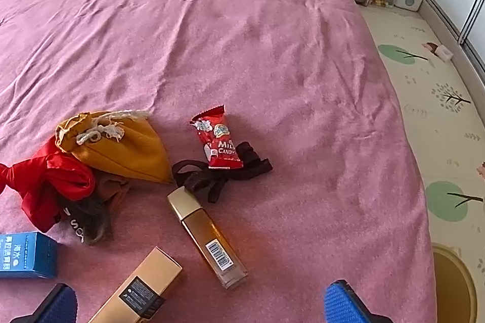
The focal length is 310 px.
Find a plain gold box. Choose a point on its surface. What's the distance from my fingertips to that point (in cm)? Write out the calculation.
Where the fingertips would meet: at (203, 283), depth: about 12.9 cm
Plain gold box: at (120, 320), depth: about 26.6 cm
Forward = object depth - fingertip depth = 26.6 - 12.9 = 13.7 cm
Right of the fingertips: about -7.6 cm
Down from the fingertips: about 7.7 cm
Total distance = sqrt(forward^2 + right^2 + down^2) = sqrt(13.7^2 + (-7.6)^2 + 7.7^2) = 17.5 cm
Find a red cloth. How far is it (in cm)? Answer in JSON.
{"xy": [52, 171], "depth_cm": 30.1}
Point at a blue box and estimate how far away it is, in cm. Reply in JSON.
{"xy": [24, 254], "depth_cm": 29.8}
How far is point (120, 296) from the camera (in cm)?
27.5
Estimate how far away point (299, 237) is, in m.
0.322
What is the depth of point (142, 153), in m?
0.345
